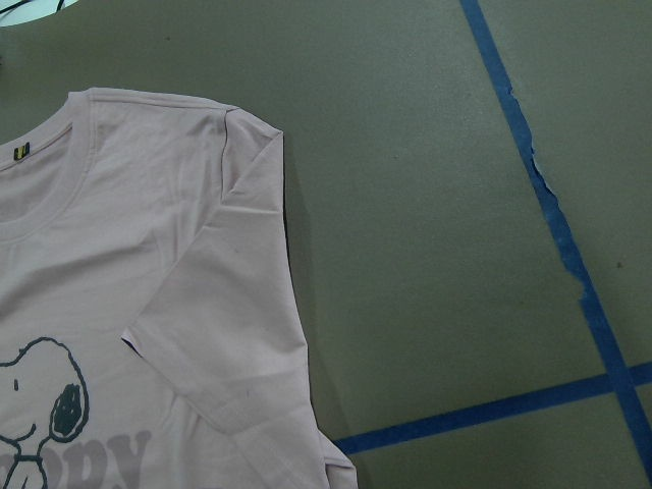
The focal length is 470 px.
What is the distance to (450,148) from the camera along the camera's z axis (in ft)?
0.970

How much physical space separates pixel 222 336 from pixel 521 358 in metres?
0.185

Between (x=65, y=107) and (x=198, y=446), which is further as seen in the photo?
(x=65, y=107)

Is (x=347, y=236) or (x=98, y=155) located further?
(x=98, y=155)

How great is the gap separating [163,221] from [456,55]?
23.3 centimetres

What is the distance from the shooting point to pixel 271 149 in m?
0.328

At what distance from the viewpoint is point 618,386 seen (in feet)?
0.816

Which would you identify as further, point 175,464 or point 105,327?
point 105,327

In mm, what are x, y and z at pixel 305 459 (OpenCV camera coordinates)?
(-13, 126, 273)

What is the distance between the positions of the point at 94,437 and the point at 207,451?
89mm

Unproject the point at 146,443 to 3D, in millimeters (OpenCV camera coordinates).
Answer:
(-122, 135, 317)

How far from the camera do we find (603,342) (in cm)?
25.4

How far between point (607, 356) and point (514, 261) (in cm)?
6.9

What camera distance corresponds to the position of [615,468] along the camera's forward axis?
243 millimetres

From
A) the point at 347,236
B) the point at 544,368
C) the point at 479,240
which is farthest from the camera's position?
the point at 347,236

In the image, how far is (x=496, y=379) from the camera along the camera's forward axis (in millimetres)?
266

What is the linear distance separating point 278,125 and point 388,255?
0.122m

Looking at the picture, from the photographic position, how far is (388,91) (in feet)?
1.031

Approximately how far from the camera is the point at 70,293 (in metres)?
0.357

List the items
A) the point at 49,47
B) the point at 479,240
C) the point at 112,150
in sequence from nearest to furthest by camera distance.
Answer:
the point at 479,240, the point at 112,150, the point at 49,47

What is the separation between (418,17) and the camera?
0.317 meters

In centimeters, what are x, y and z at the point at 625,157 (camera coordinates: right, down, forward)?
(16.9, -4.9, 26.7)

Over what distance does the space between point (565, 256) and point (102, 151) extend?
340mm
